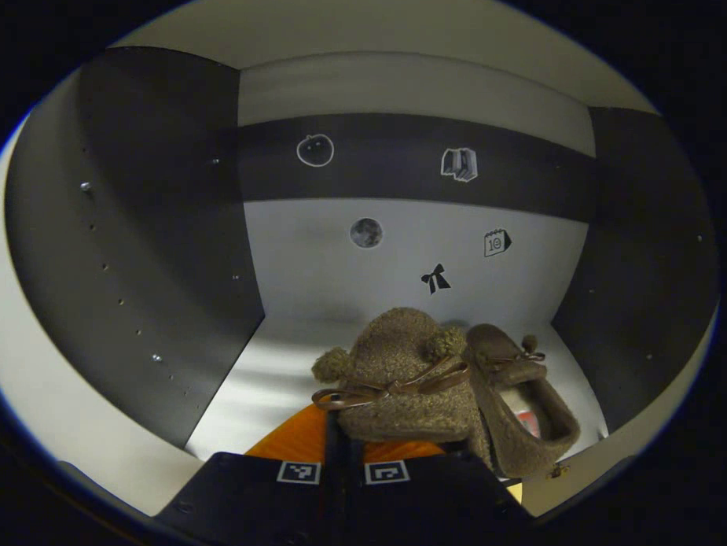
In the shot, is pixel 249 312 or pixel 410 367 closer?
pixel 410 367

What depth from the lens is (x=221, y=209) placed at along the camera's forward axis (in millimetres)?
243

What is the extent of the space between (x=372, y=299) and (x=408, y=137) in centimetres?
25.0

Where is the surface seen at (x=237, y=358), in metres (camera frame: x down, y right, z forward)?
(0.131, -0.167, 0.289)

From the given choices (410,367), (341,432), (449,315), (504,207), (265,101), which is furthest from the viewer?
(449,315)

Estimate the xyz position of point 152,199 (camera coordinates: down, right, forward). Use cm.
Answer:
(-6.7, -16.4, 13.7)

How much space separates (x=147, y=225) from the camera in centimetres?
13.7

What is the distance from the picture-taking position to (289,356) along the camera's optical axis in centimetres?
31.2

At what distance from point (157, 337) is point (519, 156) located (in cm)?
45.1

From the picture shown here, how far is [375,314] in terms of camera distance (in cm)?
37.2

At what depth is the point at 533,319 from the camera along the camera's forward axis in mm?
365

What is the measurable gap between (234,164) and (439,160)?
0.813ft

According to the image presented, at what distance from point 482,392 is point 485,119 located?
35.0cm

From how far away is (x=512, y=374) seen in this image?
0.18 metres

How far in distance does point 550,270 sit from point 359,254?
1.006 ft

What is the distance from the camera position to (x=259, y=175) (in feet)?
0.89

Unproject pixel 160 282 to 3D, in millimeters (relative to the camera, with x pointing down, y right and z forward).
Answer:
(8, -166, 157)

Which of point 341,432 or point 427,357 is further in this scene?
point 427,357

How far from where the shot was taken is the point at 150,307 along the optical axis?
0.14 m

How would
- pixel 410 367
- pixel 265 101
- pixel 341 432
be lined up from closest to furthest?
1. pixel 341 432
2. pixel 410 367
3. pixel 265 101

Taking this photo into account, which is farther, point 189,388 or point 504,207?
point 504,207

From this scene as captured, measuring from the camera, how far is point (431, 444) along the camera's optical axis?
0.09 m

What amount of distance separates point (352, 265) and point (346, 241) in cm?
3.9
